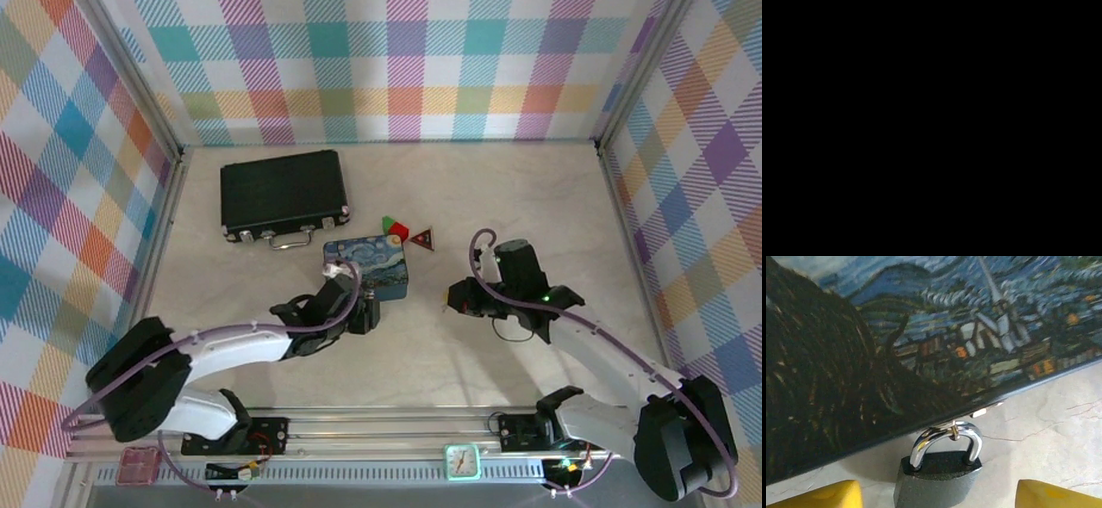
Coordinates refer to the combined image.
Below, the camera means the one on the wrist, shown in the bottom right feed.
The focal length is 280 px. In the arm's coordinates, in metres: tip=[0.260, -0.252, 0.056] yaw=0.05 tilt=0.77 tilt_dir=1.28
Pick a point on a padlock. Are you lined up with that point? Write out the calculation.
Padlock: pixel (937, 478)
Spot straight below the gripper: (927, 492)
Offset right in the image ~ 0.002 m
Offset up in the image ~ 0.005 m
Image right, in the arm's axes = (cos(yaw), sin(yaw)) = (cos(0.05), sin(0.05)) = (0.999, 0.050)
Image up, in the arm's axes = (-sin(yaw), cos(yaw)) = (-0.050, 0.999)
Move = offset right * image right + offset up * image up = 0.002 * (0.999, 0.050) + 0.005 * (-0.050, 0.999) = (0.002, 0.005) m
Goal = tip + move = (0.260, -0.252) + (0.002, 0.005) = (0.262, -0.247) m
Length of the move = sqrt(0.002**2 + 0.005**2) = 0.005 m
Lined up (within 0.02 m)? 0.005 < 0.02, so yes
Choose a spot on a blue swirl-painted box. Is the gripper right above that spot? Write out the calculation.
Blue swirl-painted box: pixel (927, 301)
Spot straight below the gripper: (927, 492)
Offset right in the image ~ -0.015 m
Offset up in the image ~ 0.047 m
Image right, in the arm's axes = (cos(yaw), sin(yaw)) = (cos(0.05), sin(0.05)) = (0.999, 0.050)
Image up, in the arm's axes = (-sin(yaw), cos(yaw)) = (-0.050, 0.999)
Move = offset right * image right + offset up * image up = -0.015 * (0.999, 0.050) + 0.047 * (-0.050, 0.999) = (-0.017, 0.046) m
Goal = tip + move = (0.260, -0.252) + (-0.017, 0.046) = (0.243, -0.206) m
Length of the move = sqrt((-0.017)**2 + 0.046**2) = 0.049 m
Lined up (within 0.02 m)? 0.049 >= 0.02, so no
